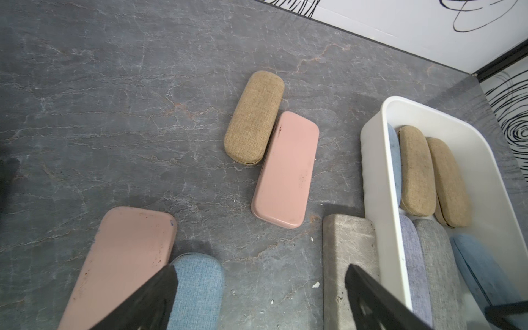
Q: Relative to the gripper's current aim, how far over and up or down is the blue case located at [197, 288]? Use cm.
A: left: 6.4 cm, down: 9.5 cm
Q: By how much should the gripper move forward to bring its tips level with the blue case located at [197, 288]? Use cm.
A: 5.0 cm
